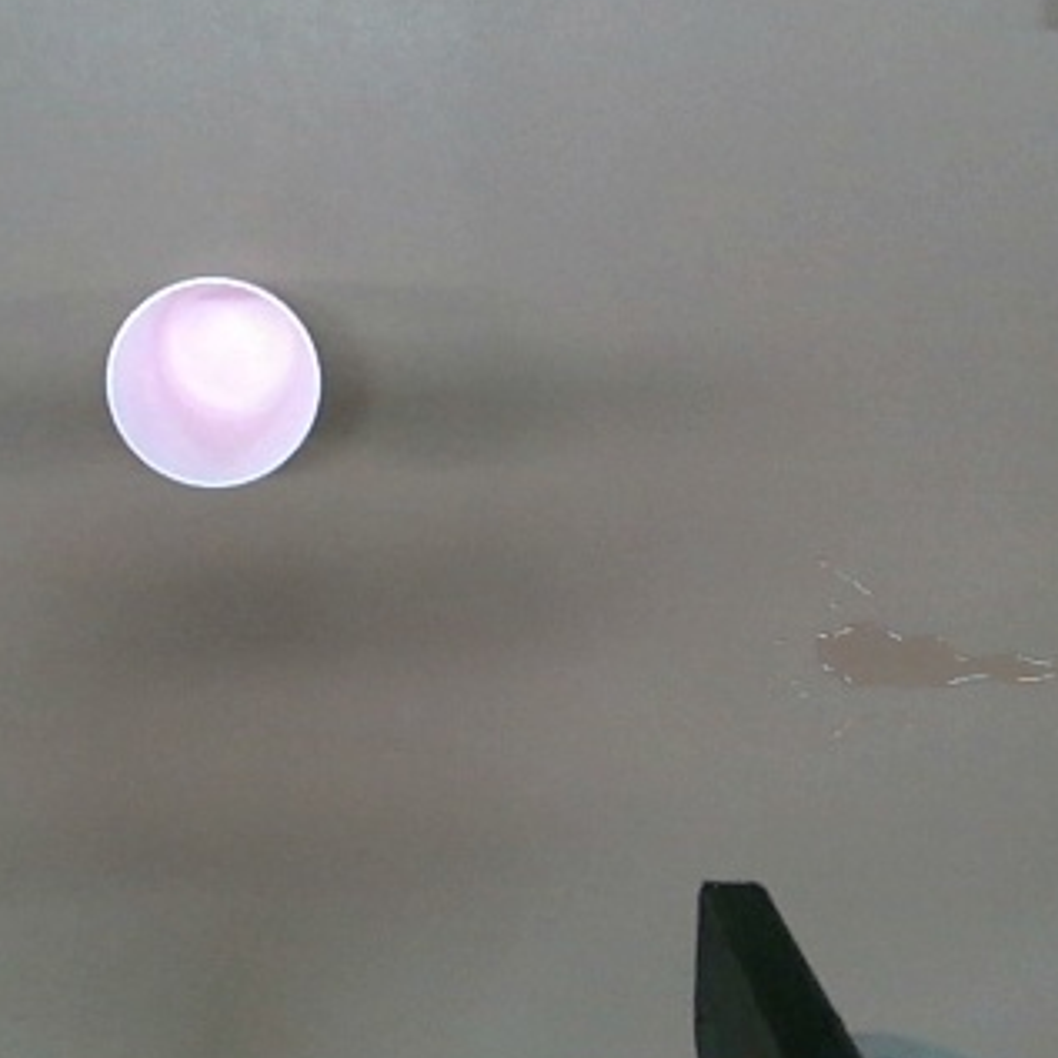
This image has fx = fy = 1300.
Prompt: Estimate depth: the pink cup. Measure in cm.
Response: 53.7 centimetres, roughly.

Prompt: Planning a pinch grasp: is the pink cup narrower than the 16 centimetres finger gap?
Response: Yes

